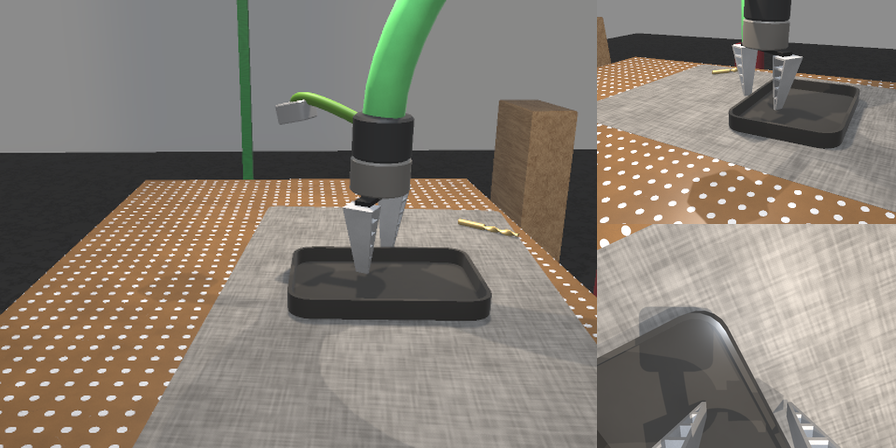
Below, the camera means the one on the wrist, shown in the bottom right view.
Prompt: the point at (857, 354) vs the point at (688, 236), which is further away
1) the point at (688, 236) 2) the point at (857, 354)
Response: 2

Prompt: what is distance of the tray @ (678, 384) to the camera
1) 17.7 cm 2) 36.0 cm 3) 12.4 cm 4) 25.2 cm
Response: 1

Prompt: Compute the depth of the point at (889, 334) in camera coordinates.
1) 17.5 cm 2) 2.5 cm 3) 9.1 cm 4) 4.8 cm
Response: 1

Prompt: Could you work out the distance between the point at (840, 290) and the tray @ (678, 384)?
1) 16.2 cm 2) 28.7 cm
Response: 1

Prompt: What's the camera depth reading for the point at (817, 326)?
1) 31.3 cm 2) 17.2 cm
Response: 2

